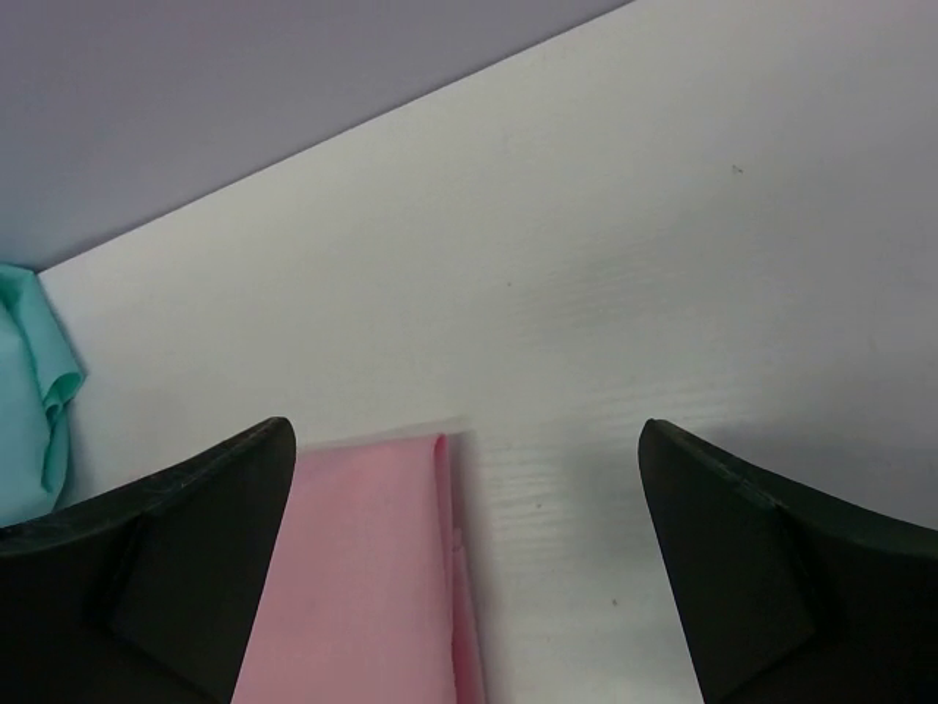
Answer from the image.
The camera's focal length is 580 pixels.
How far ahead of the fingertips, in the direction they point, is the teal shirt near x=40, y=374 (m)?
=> 0.157 metres.
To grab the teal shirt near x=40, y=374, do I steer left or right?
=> Left.
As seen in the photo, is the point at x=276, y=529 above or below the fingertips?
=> Below.
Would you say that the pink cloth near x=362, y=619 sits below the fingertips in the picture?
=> Yes.
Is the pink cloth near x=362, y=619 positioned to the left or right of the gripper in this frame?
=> Left.
